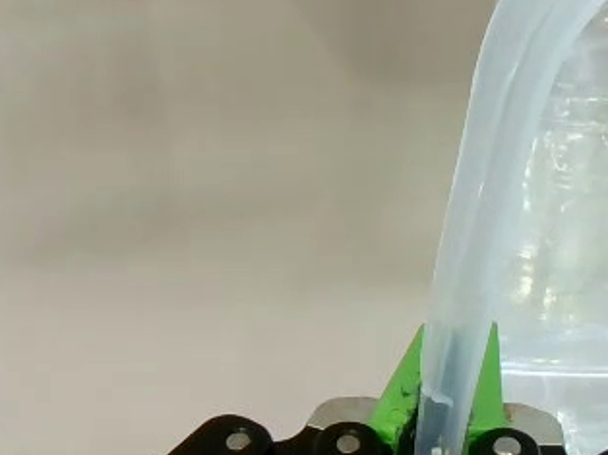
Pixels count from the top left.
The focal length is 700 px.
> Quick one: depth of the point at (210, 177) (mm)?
309 millimetres
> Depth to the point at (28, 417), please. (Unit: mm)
394 millimetres
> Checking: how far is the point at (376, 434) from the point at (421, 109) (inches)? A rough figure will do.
8 inches
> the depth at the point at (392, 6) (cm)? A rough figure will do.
27 centimetres
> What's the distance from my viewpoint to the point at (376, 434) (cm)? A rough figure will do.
11 centimetres
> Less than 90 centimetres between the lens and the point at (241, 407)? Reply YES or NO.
YES
